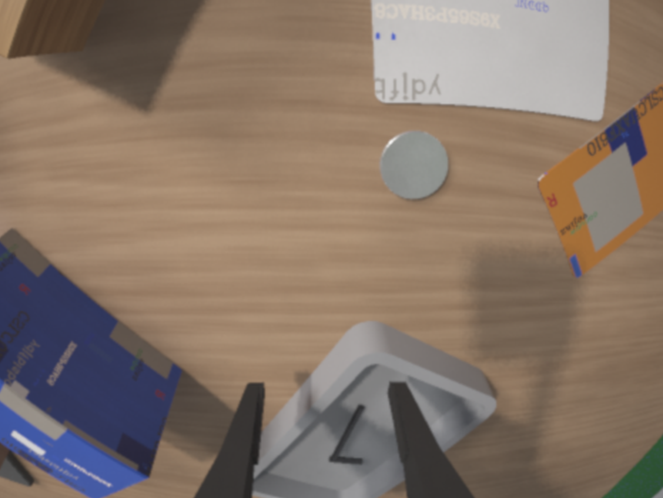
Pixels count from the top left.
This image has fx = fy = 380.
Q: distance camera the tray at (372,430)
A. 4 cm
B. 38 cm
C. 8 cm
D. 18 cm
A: D
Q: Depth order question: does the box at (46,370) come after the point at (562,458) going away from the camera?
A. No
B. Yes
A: A
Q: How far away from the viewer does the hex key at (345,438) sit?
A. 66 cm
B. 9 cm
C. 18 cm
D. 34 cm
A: C
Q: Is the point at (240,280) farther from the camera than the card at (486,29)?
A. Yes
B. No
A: A
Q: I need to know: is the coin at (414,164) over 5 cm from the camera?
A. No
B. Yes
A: B
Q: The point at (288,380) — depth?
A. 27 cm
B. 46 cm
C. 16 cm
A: C
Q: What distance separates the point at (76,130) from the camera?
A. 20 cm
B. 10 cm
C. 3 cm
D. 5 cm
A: B
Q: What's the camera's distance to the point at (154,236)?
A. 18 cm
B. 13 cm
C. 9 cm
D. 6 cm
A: B
